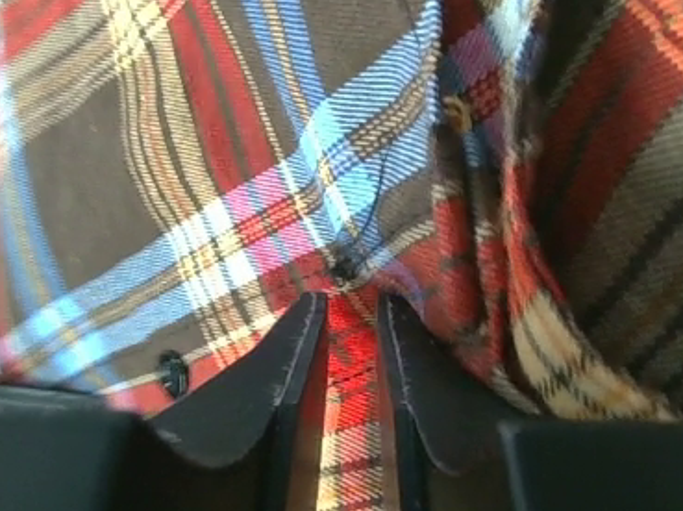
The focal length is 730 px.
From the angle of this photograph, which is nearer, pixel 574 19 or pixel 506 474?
pixel 506 474

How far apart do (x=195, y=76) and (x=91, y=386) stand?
10.9 centimetres

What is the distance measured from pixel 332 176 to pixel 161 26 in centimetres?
7.0

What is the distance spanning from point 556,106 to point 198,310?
113mm

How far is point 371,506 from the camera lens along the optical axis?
143 millimetres

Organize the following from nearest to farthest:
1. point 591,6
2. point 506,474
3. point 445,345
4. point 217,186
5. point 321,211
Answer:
point 506,474 < point 591,6 < point 445,345 < point 321,211 < point 217,186

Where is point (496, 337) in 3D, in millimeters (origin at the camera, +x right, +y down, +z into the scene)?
(24, 12, 111)

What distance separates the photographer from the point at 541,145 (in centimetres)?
10.6

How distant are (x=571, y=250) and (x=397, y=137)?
0.117 ft

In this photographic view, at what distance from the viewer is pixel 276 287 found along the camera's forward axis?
161 mm

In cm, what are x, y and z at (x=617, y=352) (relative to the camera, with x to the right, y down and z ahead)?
(3.9, 1.4, 10.3)

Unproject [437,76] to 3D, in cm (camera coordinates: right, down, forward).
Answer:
(1.6, -2.9, 11.5)

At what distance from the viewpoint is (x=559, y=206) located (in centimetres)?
10.6

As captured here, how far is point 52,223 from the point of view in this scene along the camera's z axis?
0.230m

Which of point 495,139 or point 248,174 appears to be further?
point 248,174

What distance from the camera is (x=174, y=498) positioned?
1.90 inches

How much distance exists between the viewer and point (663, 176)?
0.309 ft

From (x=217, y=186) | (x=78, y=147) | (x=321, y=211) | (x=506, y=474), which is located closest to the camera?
(x=506, y=474)

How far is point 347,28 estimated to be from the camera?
0.129 meters

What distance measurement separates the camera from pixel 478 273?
115 mm

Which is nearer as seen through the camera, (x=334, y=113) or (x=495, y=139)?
(x=495, y=139)

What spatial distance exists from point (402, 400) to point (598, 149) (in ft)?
0.146
